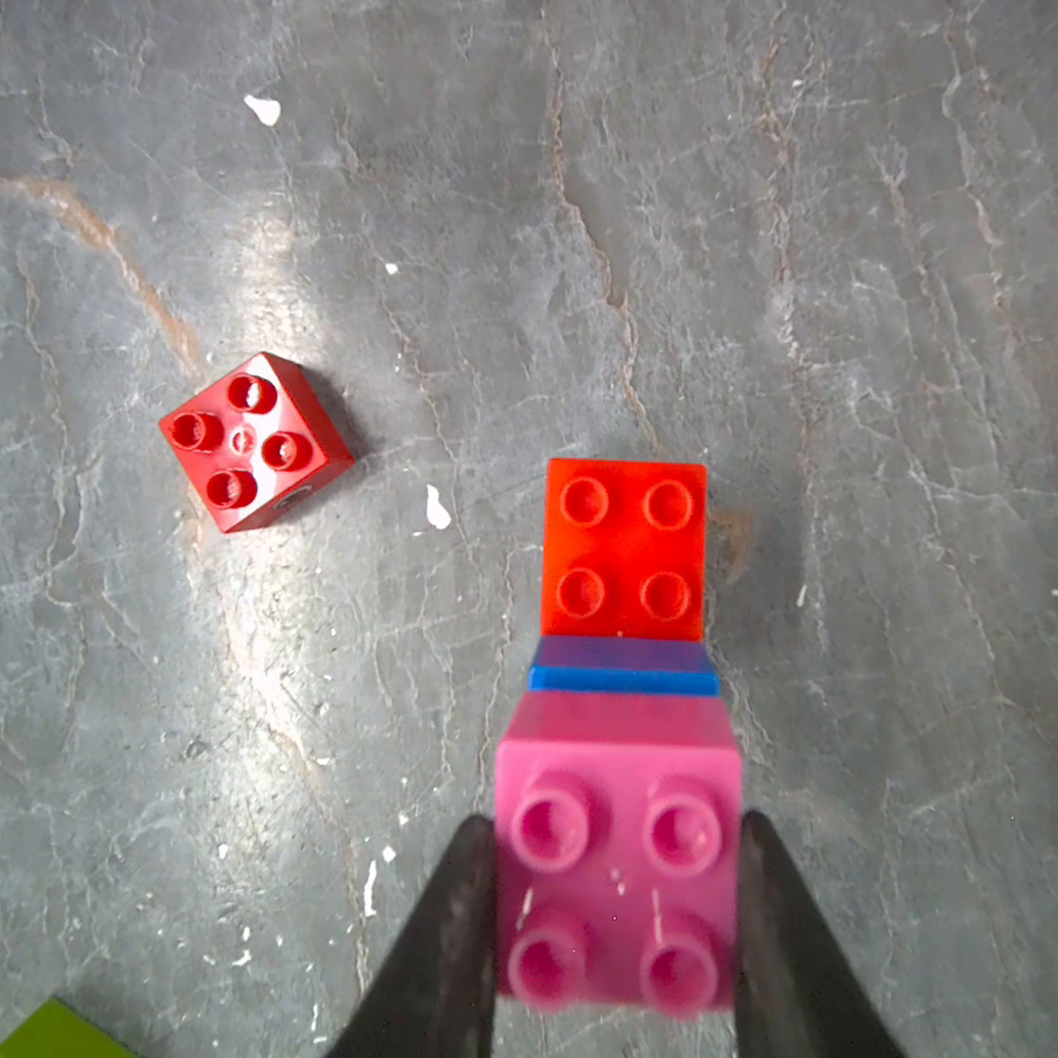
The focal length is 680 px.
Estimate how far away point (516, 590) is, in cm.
18.8
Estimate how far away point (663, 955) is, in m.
0.084
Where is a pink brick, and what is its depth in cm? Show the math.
Position in the image: (615, 766)
Edge pixels: (499, 849), (736, 858)
Apparent size = √((736 - 499)² + (858 - 849)²) = 237 px
Physical size ≈ 3.0 cm
Depth = focal length · physical size / apparent size = 680 · 3.0 / 237 = 8.6 cm
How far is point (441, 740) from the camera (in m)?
0.187
